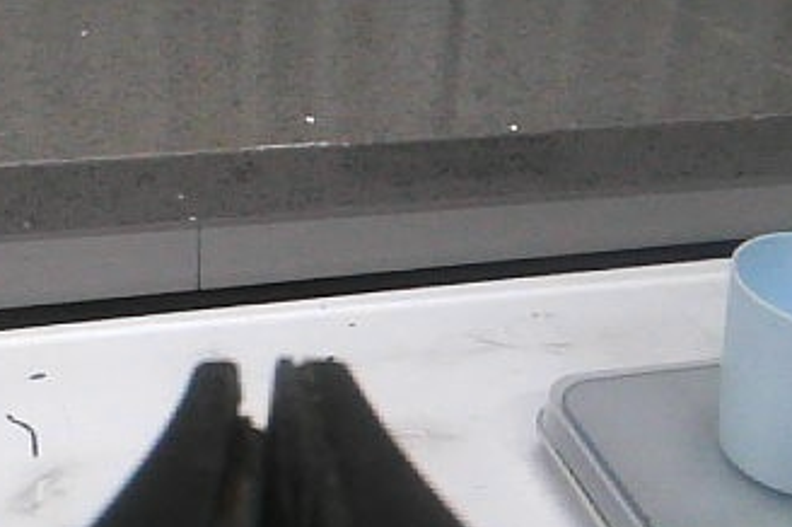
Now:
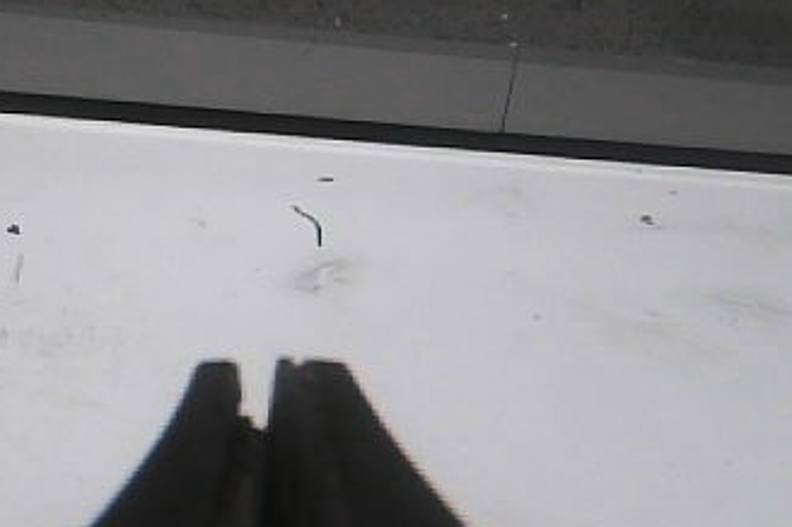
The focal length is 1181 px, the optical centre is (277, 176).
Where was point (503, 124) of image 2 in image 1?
[199, 281]
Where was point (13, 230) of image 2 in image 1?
out of view
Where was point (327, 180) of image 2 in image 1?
[38, 376]
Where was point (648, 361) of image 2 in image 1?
hidden
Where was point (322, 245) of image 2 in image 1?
[37, 455]
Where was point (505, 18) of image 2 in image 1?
[181, 197]
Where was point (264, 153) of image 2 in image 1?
out of view
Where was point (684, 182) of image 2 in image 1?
[362, 312]
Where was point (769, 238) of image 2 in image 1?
[434, 359]
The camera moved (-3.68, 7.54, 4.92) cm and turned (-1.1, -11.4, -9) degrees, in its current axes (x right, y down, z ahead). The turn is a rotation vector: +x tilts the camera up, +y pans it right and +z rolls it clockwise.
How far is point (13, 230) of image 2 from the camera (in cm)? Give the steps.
In image 1: out of view, so can't triangulate
Depth ≈ 48.9 cm
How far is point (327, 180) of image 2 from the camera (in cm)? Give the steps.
In image 1: (38, 376)
Lens distortion: small
Without the rotation = (38, 376) rotated by (1.1, 11.4, 9) degrees = (250, 328)
Parallax in y = 328 − 180 = 148 px
Pixels from centre = 328 − 176 = 152 px
Depth = (focal length × move down − pixels from centre × move ahead) / parallax = (1181 × 7.54 − 152 × 4.92) / 148 = (8904.74 − 747.84) / 148 = 8156.9 / 148 = 55.1 cm
